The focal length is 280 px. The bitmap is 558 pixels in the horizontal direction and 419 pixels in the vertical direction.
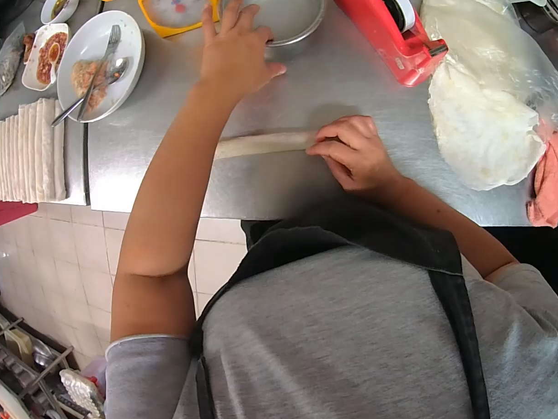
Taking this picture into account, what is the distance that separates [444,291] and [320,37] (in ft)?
1.320

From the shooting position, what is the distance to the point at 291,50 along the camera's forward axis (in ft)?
1.313

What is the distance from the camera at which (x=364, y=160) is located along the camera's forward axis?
325mm

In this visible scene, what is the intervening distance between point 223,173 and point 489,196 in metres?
0.449

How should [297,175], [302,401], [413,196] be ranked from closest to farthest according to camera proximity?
[302,401] < [413,196] < [297,175]

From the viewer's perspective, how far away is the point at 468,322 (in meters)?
0.149

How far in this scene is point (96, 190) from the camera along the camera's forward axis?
44.7 cm

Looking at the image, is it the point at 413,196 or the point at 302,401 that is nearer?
the point at 302,401

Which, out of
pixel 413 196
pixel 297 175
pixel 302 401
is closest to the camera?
pixel 302 401

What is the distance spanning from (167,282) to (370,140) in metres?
0.284

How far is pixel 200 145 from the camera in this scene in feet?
0.864

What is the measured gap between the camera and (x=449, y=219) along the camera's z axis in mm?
328

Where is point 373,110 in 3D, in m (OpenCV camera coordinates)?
(0.141, -0.147, 0.387)

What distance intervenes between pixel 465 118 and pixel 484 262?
8.84 inches

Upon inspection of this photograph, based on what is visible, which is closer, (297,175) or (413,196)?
(413,196)

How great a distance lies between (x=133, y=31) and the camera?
365 mm

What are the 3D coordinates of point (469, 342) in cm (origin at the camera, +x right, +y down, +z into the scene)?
(12.2, 8.7, 13.6)

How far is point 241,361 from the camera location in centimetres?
17.8

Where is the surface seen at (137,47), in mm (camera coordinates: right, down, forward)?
(-245, -276, 381)

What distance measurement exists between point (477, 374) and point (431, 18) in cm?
44.8

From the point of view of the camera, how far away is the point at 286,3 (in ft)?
1.119

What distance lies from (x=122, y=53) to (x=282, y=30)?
28.3 cm
